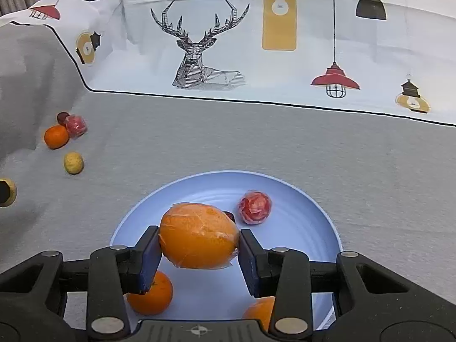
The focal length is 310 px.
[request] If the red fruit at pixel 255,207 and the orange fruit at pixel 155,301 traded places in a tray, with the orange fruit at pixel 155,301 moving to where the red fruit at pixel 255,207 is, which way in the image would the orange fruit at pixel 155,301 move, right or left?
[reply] Right.
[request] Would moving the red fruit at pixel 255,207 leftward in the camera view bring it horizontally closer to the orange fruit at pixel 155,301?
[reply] Yes.
